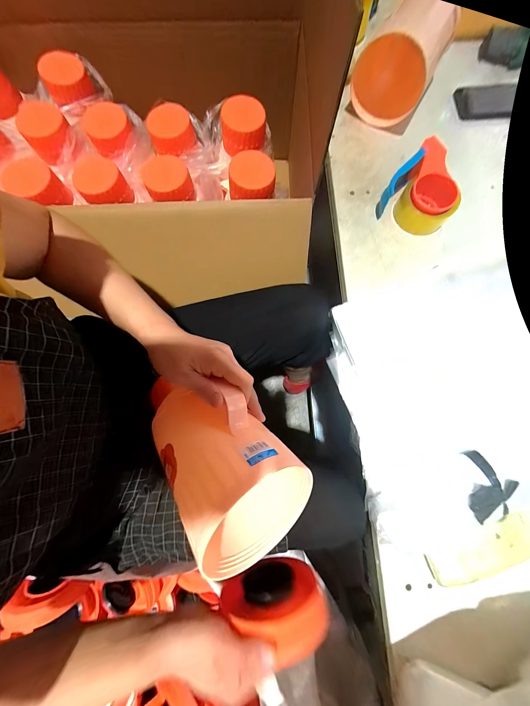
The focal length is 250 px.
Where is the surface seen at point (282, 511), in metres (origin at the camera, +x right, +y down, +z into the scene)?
(0.021, 0.188, 0.294)

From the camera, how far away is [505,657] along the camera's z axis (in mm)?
349

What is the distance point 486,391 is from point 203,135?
76.5 cm

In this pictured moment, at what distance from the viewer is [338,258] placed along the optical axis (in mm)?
436

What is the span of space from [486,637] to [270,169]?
903 millimetres

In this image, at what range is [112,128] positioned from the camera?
0.574 meters

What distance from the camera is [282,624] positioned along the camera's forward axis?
26.9 centimetres

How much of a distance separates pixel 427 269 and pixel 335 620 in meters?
0.709

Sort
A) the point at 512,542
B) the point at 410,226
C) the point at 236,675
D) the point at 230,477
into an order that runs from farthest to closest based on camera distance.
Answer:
the point at 410,226 → the point at 512,542 → the point at 236,675 → the point at 230,477

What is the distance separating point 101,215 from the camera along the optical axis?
1.489 feet

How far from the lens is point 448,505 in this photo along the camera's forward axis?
35.9cm

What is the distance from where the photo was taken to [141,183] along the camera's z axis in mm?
565

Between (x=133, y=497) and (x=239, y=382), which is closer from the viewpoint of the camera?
(x=239, y=382)

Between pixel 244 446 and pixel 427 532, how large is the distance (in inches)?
12.95

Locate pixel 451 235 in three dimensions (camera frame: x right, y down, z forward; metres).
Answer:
(0.364, -0.230, 0.484)

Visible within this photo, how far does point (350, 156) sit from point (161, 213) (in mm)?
398

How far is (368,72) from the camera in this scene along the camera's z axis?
0.481m

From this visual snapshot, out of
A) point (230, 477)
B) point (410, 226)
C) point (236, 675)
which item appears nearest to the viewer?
point (230, 477)

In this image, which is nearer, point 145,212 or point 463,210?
point 145,212

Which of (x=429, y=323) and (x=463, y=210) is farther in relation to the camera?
(x=463, y=210)

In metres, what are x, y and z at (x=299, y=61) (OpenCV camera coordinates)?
(0.079, -0.657, 0.558)

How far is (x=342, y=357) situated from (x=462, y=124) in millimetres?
577

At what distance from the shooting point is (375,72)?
1.585ft
